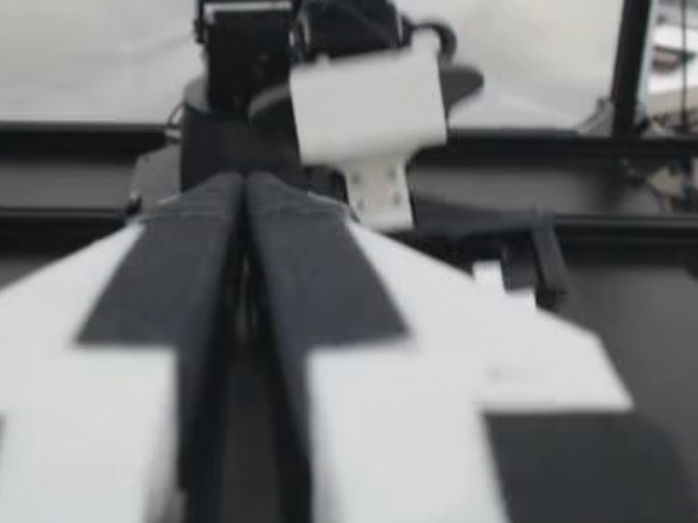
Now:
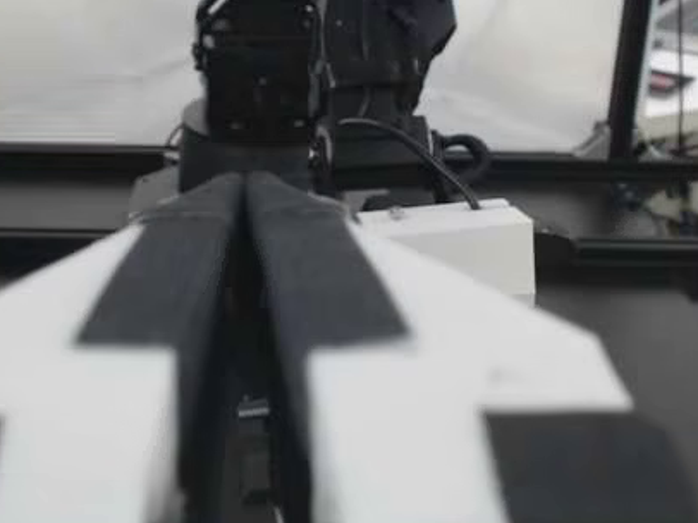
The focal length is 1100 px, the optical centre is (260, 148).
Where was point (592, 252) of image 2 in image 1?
[593, 229]
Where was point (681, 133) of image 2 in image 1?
[684, 109]
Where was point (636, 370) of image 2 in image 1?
[638, 348]
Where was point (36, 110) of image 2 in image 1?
[38, 88]
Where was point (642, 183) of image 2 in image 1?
[644, 160]
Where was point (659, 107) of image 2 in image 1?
[662, 83]
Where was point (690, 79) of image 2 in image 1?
[693, 55]
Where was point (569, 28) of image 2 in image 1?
[572, 4]
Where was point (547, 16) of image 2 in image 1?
out of view
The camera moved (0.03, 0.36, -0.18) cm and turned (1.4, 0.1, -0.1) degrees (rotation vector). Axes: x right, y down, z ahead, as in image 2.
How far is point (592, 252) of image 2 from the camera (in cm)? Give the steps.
In image 1: (593, 229)
Lens distortion: small
Without the rotation = (593, 229) rotated by (-1.4, -0.1, 0.1) degrees = (591, 257)
Disparity in y = 257 - 252 = 5 px, too small to triangulate
Depth ~ 70.8 cm
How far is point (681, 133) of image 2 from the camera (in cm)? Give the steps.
In image 1: (684, 109)
Lens distortion: small
Without the rotation = (684, 109) rotated by (-1.4, -0.1, 0.1) degrees = (682, 137)
Disparity in y = 137 - 133 = 4 px, too small to triangulate
Depth ~ 97.5 cm
